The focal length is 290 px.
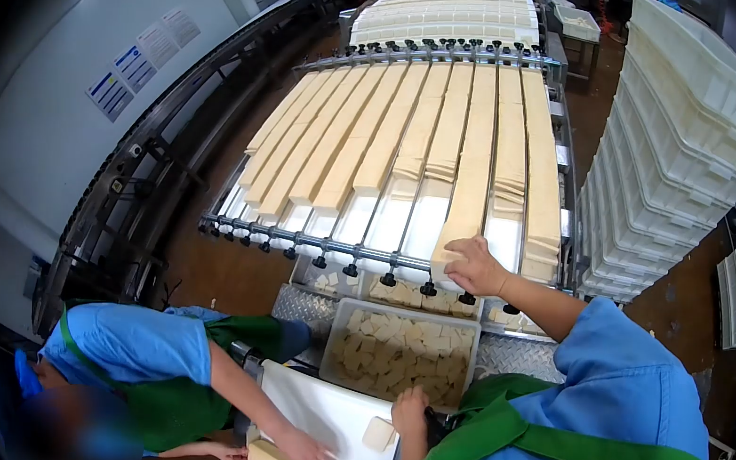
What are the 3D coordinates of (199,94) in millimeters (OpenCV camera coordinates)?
(-2482, -1982, 3360)

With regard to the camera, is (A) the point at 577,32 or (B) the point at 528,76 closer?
(B) the point at 528,76

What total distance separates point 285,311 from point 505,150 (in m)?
1.536

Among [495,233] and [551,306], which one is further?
[495,233]

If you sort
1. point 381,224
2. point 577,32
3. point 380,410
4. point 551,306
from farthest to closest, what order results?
point 577,32 → point 381,224 → point 380,410 → point 551,306

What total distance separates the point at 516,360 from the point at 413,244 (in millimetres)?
1032

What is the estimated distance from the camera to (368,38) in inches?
59.17

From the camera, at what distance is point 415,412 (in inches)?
19.08

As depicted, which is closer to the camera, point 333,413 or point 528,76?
point 333,413

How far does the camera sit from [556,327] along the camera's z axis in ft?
1.288

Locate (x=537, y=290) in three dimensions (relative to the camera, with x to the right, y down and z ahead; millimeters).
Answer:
(305, 107, 450)

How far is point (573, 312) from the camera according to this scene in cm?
39.4

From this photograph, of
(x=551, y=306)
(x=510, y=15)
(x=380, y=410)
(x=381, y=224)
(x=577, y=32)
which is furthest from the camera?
(x=577, y=32)

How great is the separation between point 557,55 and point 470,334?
1.504 metres

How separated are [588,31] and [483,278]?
9.670ft

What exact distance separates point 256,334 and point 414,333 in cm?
67.6

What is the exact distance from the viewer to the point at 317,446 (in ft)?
1.587

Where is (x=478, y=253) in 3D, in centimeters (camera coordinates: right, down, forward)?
(20.2, 4.1, 50.1)

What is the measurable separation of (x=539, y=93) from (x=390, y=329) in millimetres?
1129

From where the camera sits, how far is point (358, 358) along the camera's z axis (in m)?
1.166

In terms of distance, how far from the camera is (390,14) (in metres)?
1.422

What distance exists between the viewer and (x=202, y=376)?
1.443ft

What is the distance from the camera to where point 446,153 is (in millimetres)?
736
